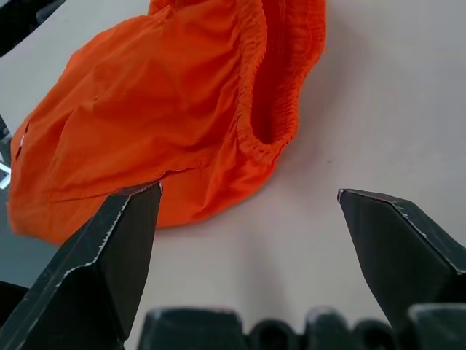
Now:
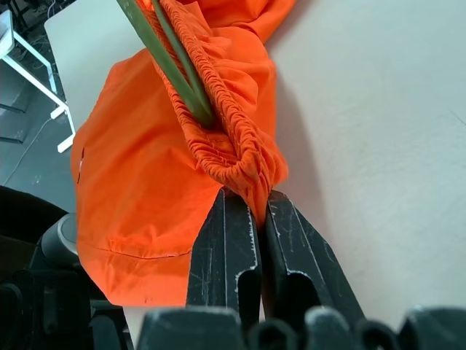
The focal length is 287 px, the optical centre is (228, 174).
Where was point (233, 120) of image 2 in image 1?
moved
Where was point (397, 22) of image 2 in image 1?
out of view
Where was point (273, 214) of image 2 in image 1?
on the gripper
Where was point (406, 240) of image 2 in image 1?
out of view
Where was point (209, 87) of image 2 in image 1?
moved
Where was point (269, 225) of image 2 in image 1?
on the gripper
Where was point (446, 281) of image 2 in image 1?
out of view
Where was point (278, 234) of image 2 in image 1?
on the gripper
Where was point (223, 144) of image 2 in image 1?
moved
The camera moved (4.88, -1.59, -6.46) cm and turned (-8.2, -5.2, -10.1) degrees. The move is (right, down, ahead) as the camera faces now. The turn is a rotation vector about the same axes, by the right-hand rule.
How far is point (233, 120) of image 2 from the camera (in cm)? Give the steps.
Match in image 1: it moved, so can't triangulate
Depth ~ 8.3 cm
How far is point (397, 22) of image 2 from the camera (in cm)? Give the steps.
Match in image 1: out of view, so can't triangulate
Depth ~ 26.5 cm
